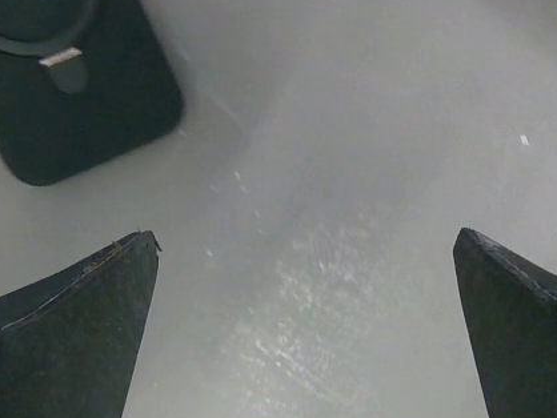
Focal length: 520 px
(1) Tell me which of the point at (51,59) and the point at (256,201) is more distant from the lens.
Solution: the point at (256,201)
(2) Looking at this photo, what's the depth of the point at (440,11)?
Solution: approx. 25.0 cm
(3) Now determine: the point at (244,1) or the point at (57,338), which is farther from the camera?
Solution: the point at (244,1)
